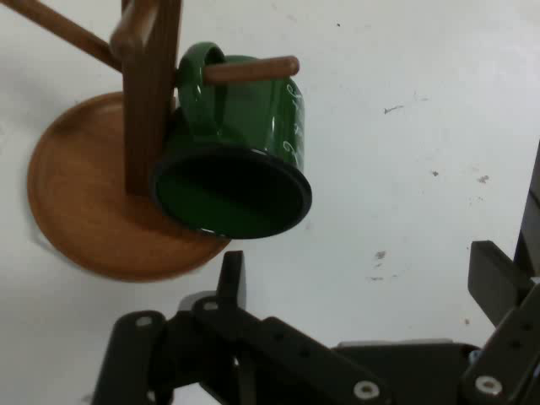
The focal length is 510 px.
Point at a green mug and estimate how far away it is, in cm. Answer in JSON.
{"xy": [229, 180], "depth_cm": 35.3}
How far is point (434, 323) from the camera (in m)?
0.402
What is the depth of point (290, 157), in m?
0.268
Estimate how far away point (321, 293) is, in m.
0.387
